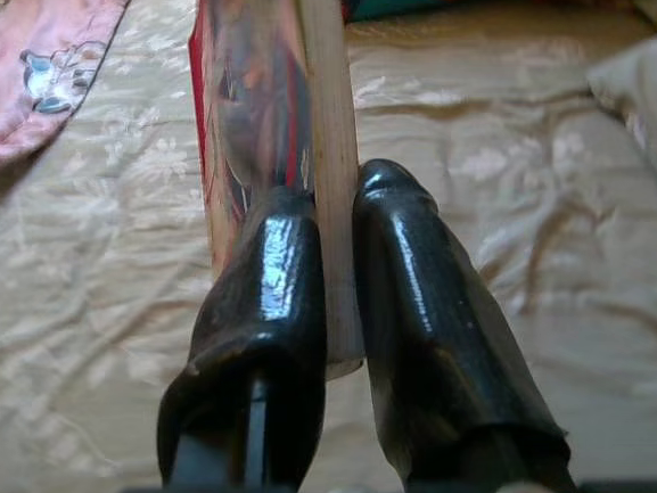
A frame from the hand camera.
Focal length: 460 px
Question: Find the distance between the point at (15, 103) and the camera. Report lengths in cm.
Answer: 66.2

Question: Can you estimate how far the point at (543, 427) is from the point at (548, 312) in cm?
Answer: 41.8

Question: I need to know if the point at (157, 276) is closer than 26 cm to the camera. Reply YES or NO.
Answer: NO

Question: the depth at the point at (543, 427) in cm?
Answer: 7.0

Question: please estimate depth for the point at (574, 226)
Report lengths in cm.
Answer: 52.3

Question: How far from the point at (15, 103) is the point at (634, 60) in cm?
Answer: 87.9

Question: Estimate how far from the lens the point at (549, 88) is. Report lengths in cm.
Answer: 69.4

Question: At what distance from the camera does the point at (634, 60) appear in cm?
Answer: 61.4

